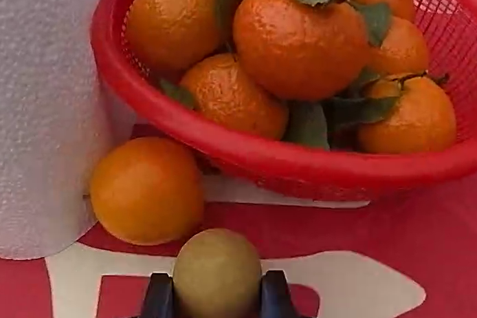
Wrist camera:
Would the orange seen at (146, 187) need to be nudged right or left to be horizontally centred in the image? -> right
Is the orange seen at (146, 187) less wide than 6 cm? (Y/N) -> Y
